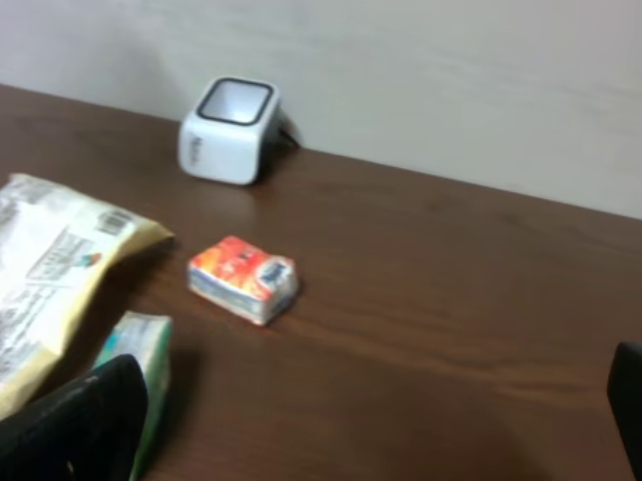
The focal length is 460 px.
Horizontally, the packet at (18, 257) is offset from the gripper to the left.
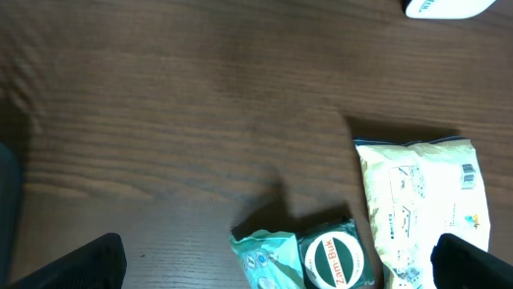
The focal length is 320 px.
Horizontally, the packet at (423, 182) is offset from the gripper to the right.
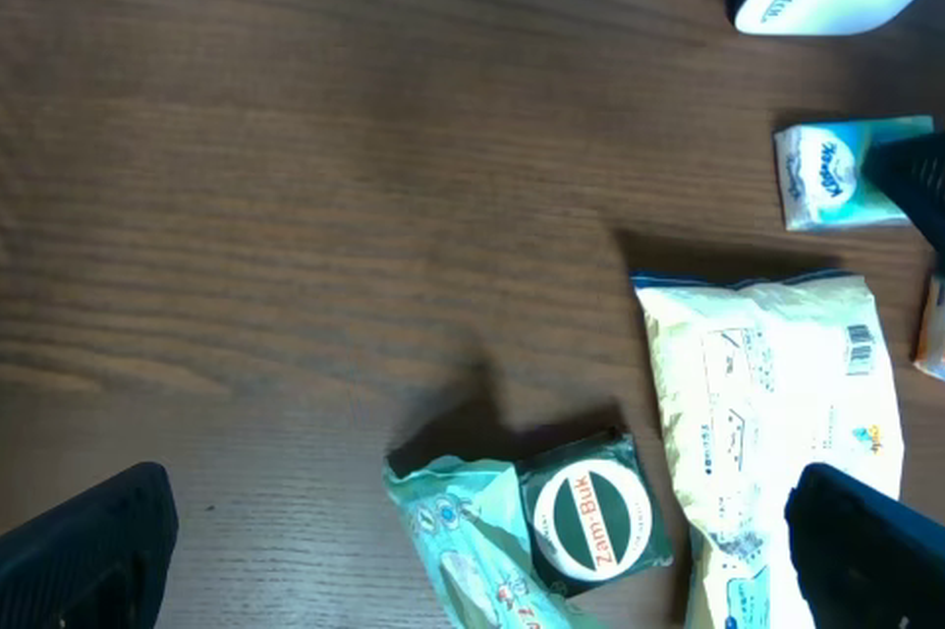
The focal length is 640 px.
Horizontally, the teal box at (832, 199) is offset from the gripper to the right.
